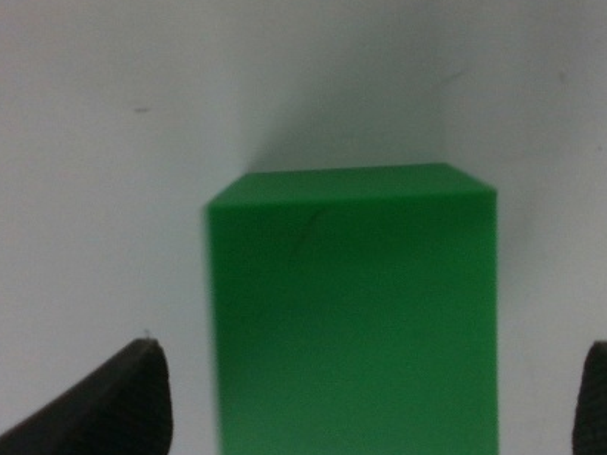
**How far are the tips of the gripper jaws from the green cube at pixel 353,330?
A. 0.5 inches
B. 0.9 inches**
A. 0.5 inches

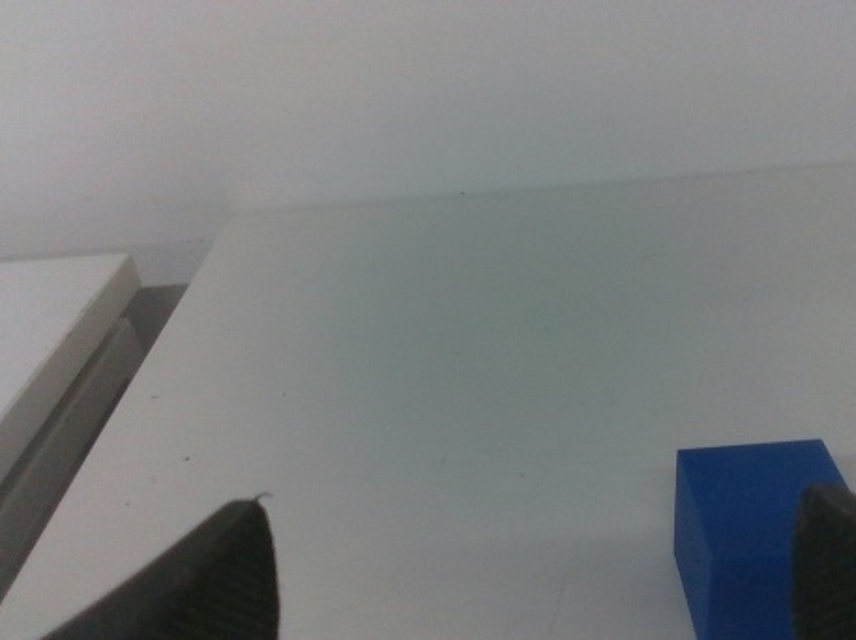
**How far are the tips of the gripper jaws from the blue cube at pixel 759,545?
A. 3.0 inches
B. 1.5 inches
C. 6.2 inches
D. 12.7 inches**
C. 6.2 inches

